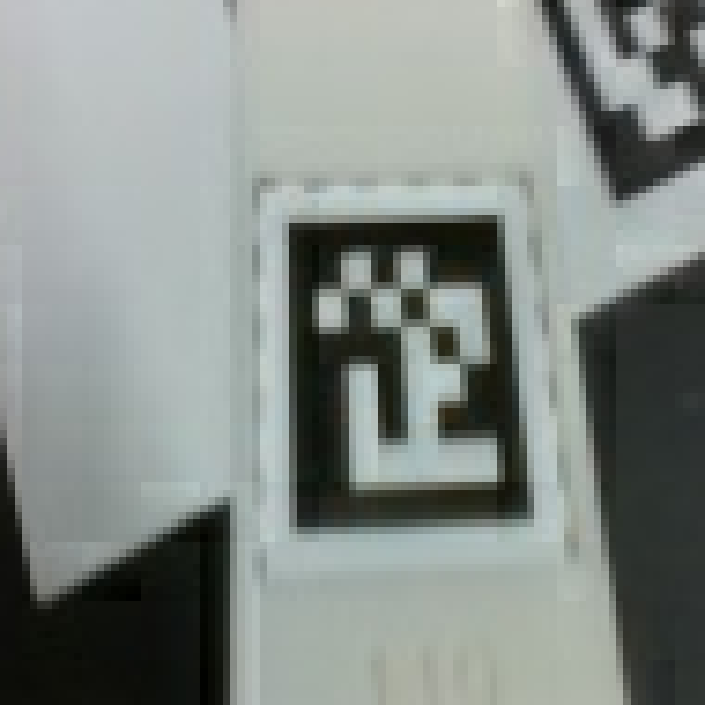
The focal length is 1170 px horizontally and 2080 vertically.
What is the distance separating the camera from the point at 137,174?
20.6cm

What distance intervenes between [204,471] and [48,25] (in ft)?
0.195

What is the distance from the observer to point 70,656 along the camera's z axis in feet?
0.576

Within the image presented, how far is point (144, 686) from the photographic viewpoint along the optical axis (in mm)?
175

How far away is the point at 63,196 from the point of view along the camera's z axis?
0.664 ft

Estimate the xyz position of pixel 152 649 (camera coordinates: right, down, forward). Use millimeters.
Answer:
(-30, 25, 177)

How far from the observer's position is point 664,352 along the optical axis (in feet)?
0.684

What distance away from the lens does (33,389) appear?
189mm

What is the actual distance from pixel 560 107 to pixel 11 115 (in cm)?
10.0

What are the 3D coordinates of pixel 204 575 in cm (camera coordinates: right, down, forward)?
(-2.3, 2.0, 18.2)

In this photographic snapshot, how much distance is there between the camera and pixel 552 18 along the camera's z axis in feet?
0.756

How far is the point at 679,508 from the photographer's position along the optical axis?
198 millimetres

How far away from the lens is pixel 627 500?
0.647ft

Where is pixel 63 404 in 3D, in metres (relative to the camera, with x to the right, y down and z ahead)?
(-0.046, 0.005, 0.189)
